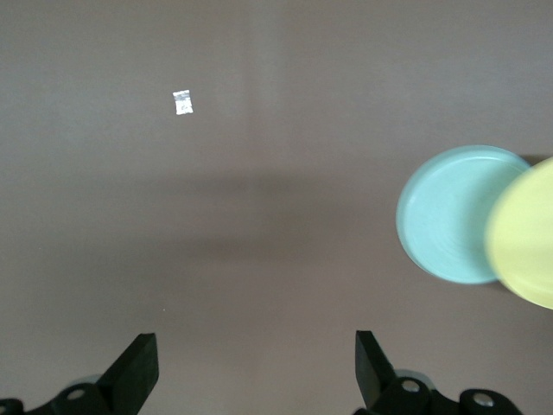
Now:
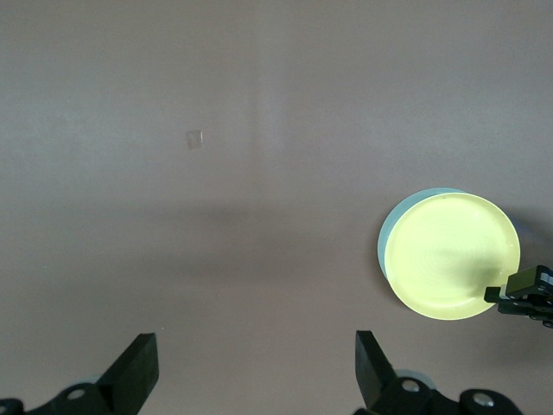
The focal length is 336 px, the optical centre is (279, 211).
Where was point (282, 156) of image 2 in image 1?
[283, 116]
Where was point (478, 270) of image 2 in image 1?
[519, 242]
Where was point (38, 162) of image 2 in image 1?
[17, 136]
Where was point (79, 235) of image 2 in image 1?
[68, 214]
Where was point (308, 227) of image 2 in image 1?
[316, 197]
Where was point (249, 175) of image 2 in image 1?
[246, 139]
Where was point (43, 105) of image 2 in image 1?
[14, 70]
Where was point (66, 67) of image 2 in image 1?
[33, 24]
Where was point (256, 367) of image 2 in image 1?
[264, 351]
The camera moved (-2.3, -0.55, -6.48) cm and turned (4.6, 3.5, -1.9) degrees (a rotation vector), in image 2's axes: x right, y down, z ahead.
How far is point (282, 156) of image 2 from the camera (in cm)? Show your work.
Match in image 1: (283, 116)
Lens distortion: small
Corrected for the turn = (283, 116) rotated by (-4.6, -3.5, 1.9) degrees = (265, 144)
Shift in x = 265 - 282 = -17 px
Pixels from centre = 265 - 279 = -14 px
Depth = (focal length * move right - pixels from centre * move ahead) / shift = (336 * (-2.3) - (-14) * (-6.48)) / (-17) = (-772.8 - 90.72) / (-17) = -863.52 / (-17) = 50.8 cm
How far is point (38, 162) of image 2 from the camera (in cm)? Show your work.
Match in image 1: (17, 136)
Lens distortion: small
Corrected for the turn = (17, 136) rotated by (-4.6, -3.5, 1.9) degrees = (-11, 152)
Shift in x = -11 - 38 = -49 px
Pixels from centre = -11 - 279 = -290 px
Depth = (focal length * move right - pixels from centre * move ahead) / shift = (336 * (-2.3) - (-290) * (-6.48)) / (-49) = (-772.8 - 1879.2) / (-49) = -2652 / (-49) = 54.1 cm
